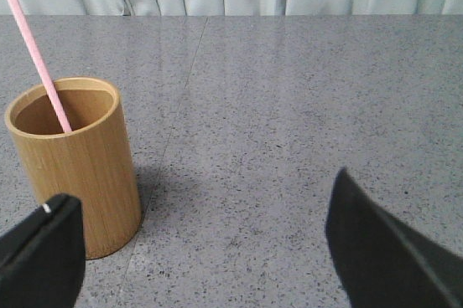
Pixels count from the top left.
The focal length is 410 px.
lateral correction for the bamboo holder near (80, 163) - left
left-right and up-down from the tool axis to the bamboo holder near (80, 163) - left by 3 inches, down by 3 inches
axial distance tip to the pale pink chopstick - 9 inches
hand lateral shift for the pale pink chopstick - left by 5 inches
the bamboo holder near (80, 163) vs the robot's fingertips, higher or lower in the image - higher
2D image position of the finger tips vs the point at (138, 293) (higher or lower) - higher
